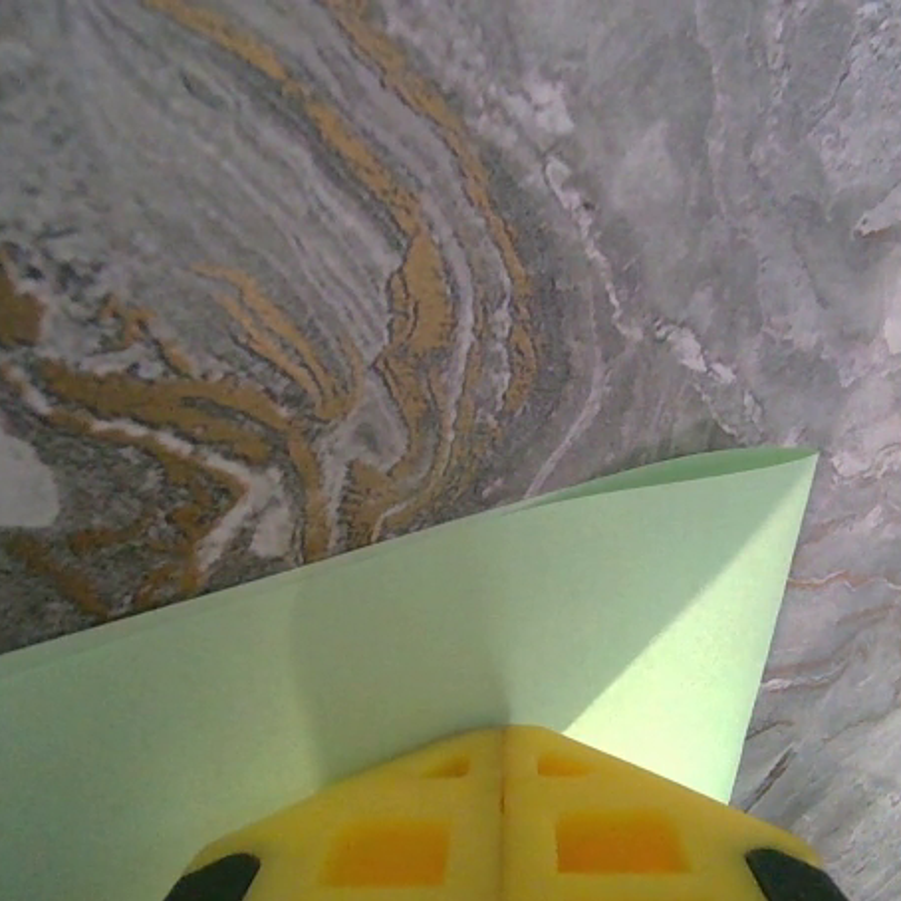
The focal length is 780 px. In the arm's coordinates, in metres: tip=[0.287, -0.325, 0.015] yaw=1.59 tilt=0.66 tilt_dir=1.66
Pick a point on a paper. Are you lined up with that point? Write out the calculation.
Paper: at (62, 772)
Going straight down, the gripper lands at: (491, 767)
Gap right in the image ≈ -0.043 m
Gap up in the image ≈ 0.024 m
Image right, in the arm's axes = (cos(yaw), sin(yaw)) = (cos(1.59), sin(1.59)) = (-0.019, 1.000)
Image up, in the arm's axes = (-sin(yaw), cos(yaw)) = (-1.000, -0.019)
Move = gap right × image right + gap up × image up = -0.043 × (-0.019, 1.000) + 0.024 × (-1.000, -0.019) = (-0.023, -0.043) m
Target = tip + move = (0.287, -0.325) + (-0.023, -0.043) = (0.264, -0.368) m
Length of the move = √((-0.023)² + (-0.043)²) = 0.049 m
Lined up (within 0.02 m)? 0.049 ≥ 0.02, so no
